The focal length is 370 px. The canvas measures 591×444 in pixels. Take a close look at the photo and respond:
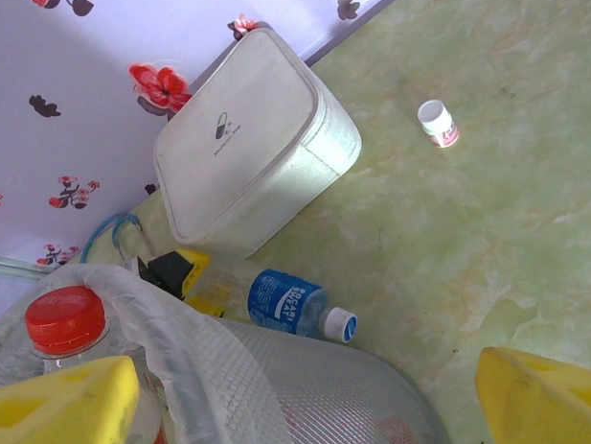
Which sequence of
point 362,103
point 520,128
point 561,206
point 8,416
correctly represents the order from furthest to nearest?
1. point 362,103
2. point 520,128
3. point 561,206
4. point 8,416

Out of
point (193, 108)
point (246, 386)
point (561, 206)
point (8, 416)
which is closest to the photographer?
point (8, 416)

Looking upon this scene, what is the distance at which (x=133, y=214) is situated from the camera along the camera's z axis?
73.7 centimetres

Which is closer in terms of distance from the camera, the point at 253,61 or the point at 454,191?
the point at 454,191

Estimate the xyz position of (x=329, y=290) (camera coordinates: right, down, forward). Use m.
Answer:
(0.039, 0.077, 0.422)

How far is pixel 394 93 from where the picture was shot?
0.452 m

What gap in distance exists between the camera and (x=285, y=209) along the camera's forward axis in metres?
0.462

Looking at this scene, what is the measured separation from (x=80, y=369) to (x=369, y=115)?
0.438m

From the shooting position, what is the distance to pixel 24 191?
0.683 meters

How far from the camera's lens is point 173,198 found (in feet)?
1.644

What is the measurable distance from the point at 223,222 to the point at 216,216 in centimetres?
1.1

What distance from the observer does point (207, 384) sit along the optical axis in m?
0.120

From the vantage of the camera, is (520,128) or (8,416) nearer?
(8,416)

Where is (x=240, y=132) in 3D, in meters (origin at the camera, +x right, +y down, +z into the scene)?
(-0.066, -0.108, 0.455)

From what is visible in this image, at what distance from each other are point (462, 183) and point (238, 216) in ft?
0.804

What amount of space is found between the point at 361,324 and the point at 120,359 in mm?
326

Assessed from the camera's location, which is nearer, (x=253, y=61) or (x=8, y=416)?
(x=8, y=416)

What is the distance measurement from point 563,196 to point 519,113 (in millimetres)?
94

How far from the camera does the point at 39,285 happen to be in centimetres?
19.6

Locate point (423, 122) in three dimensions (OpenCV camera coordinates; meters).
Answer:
(0.124, -0.096, 0.359)

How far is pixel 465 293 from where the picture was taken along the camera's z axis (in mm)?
336

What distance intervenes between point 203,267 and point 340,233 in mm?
167

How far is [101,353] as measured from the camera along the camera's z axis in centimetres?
17.0
